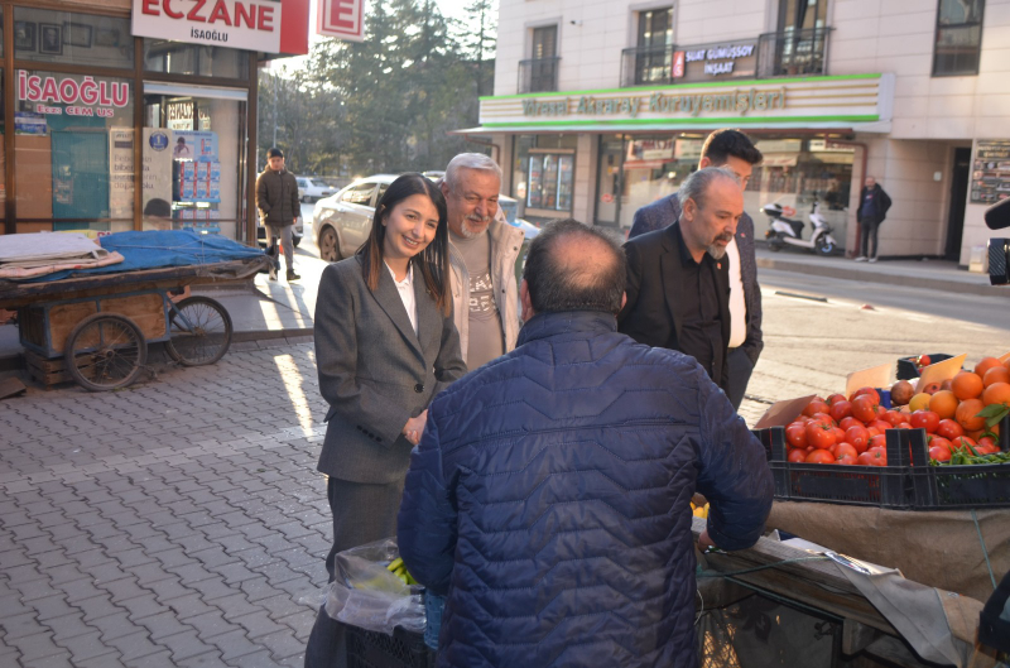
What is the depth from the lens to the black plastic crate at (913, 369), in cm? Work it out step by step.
Edge pixels: (896, 365), (953, 356)
Actual span parallel to the image plane ≈ 28.3 cm
Apparent span = √((953 - 896)² + (365 - 356)²) = 58 px
Focal length ≈ 960 px
Depth = focal length · actual span / apparent span = 960 · 28.3 / 58 = 468.4 cm
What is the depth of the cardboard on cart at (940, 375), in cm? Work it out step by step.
Edge pixels: (915, 391), (965, 354)
Actual span parallel to the image plane ≈ 26.6 cm
Apparent span = √((965 - 915)² + (391 - 354)²) = 62 px
Depth = focal length · actual span / apparent span = 960 · 26.6 / 62 = 411.9 cm
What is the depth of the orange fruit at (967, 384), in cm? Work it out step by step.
Edge pixels: (951, 386), (983, 386)
Actual span parallel to the image plane ≈ 12.5 cm
Apparent span = 983 - 951 = 32 px
Depth = focal length · actual span / apparent span = 960 · 12.5 / 32 = 375.0 cm
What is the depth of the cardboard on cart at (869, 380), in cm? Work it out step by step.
Edge pixels: (846, 383), (892, 374)
Actual span parallel to the image plane ≈ 21.6 cm
Apparent span = √((892 - 846)² + (383 - 374)²) = 47 px
Depth = focal length · actual span / apparent span = 960 · 21.6 / 47 = 441.2 cm
